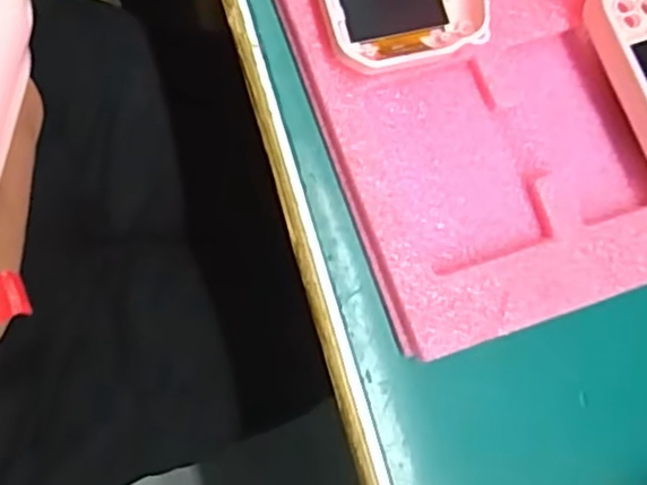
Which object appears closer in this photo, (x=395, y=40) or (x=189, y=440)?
(x=395, y=40)

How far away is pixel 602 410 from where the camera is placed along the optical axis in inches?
10.25

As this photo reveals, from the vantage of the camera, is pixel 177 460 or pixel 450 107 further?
pixel 177 460

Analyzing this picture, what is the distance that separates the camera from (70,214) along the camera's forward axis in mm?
391

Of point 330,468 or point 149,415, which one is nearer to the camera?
point 149,415

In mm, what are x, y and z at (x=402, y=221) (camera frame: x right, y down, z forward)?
(25, -8, 236)

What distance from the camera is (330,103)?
9.24 inches

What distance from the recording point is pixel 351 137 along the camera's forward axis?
23.4 centimetres

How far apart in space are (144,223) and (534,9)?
29.0 centimetres

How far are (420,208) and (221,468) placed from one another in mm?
1101

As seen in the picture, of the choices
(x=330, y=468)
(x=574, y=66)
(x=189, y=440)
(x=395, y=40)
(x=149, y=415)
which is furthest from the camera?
(x=330, y=468)

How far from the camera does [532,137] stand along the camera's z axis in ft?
0.84

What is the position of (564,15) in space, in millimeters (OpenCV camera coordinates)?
(83, -80, 252)

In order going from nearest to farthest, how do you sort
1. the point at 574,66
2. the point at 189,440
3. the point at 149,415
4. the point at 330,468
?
1. the point at 574,66
2. the point at 149,415
3. the point at 189,440
4. the point at 330,468

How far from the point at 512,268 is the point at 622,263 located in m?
0.04

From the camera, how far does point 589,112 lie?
262 mm

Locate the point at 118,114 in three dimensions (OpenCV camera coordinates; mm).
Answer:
(-126, -78, 412)

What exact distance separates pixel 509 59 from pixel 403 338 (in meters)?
0.10

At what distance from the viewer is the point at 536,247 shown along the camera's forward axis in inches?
9.62

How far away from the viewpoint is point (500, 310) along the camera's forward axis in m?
0.24

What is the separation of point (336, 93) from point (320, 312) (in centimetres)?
7.5

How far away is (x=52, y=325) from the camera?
1.242 feet

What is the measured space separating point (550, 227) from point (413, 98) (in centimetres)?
6.1
